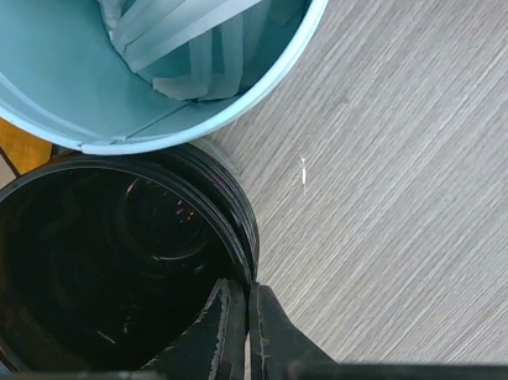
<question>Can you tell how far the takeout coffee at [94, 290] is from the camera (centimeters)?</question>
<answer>Close to 19.5 cm.</answer>
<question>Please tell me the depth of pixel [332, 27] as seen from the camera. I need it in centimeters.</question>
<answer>Somewhere near 25.6 cm.</answer>
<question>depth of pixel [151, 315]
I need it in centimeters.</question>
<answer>Close to 20.0 cm.</answer>
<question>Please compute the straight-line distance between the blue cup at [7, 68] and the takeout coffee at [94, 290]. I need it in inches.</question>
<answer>That's roughly 3.7 in.</answer>
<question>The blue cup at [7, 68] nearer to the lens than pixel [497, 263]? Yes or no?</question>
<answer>yes</answer>
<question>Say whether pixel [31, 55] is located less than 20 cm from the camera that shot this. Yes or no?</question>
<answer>yes</answer>
